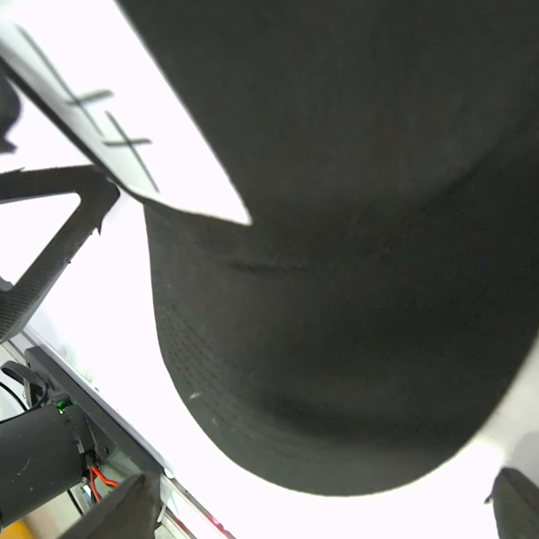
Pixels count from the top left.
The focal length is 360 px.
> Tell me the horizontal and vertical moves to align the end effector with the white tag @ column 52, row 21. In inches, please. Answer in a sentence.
Pointing the fingers straight at the white tag calls for a shift of 1.8in left and 3.9in up.
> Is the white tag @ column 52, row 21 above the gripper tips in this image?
Yes.
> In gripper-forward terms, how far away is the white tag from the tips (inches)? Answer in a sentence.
The approach depth from the fingertips to the white tag is about 0.4in.
